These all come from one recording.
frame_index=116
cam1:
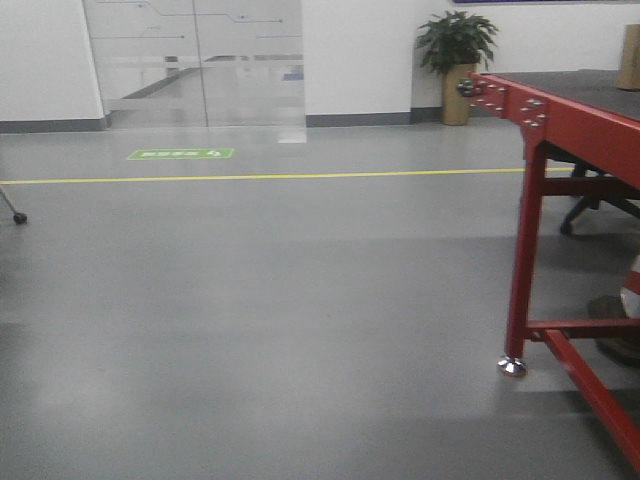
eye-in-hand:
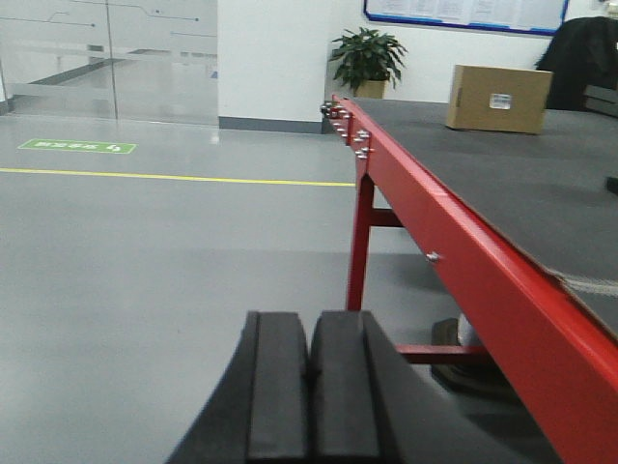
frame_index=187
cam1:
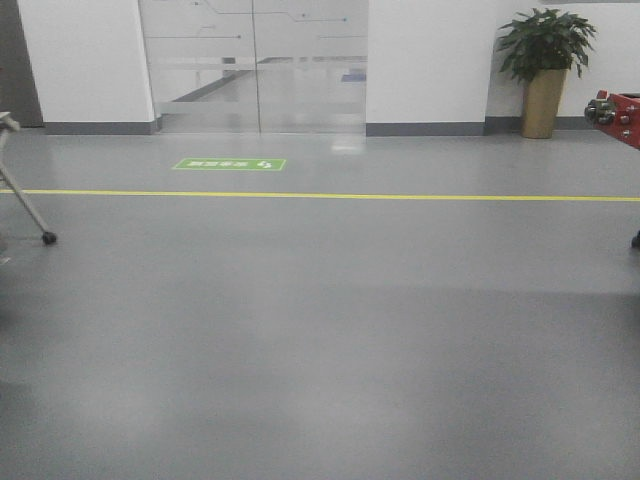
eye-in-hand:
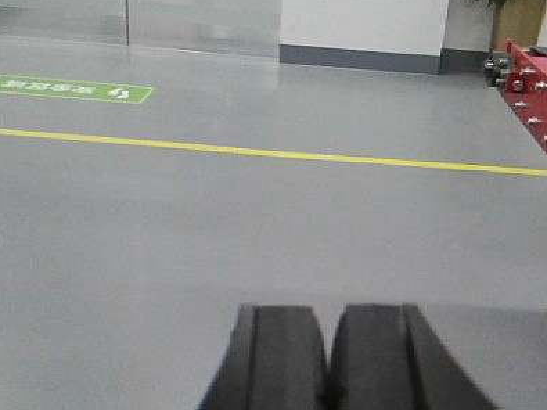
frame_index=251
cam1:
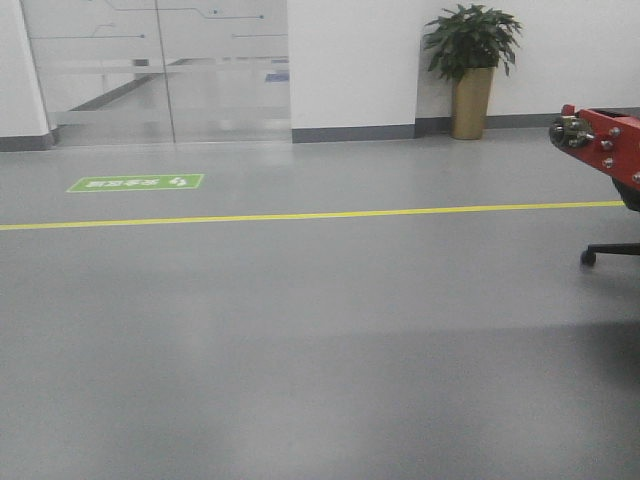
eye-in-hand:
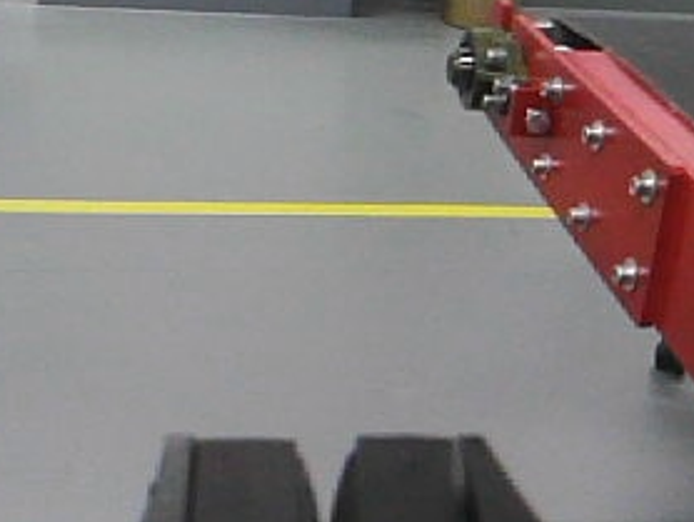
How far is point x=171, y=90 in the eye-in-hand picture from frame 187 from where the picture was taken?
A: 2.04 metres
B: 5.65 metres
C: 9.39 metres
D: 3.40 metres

D

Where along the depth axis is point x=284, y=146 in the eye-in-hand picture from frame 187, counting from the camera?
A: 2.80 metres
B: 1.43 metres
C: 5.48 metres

A

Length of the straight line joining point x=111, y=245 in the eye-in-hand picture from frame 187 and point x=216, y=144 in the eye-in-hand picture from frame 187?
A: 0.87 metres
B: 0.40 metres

A

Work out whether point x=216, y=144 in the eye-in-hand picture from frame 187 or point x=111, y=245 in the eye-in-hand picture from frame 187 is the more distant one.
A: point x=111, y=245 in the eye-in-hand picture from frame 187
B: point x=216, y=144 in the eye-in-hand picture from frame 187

B

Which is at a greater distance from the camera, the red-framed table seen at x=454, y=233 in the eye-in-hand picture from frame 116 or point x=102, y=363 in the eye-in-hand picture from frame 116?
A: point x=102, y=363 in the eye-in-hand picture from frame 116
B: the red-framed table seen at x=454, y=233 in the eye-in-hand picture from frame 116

A

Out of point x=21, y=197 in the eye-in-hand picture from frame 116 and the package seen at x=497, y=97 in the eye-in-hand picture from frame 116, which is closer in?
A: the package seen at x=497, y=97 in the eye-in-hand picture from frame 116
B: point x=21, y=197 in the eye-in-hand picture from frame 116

A

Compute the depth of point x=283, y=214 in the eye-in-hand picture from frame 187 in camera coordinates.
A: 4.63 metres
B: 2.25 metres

B

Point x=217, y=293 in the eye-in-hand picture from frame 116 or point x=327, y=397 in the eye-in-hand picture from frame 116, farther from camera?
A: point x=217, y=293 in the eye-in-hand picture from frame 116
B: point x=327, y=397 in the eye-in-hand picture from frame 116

A

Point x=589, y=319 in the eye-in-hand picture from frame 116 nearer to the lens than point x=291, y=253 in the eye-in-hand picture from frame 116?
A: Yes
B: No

A

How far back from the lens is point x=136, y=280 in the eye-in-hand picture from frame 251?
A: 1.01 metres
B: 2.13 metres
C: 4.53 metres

B

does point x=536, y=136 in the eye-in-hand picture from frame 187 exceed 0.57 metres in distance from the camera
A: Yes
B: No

A

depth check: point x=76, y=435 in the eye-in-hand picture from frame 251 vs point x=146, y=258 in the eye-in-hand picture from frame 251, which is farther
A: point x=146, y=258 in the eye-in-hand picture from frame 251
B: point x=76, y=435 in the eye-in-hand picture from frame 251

A

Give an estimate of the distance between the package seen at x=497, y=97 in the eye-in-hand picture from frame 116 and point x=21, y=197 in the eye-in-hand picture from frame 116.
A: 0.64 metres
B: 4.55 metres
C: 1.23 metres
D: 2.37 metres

D

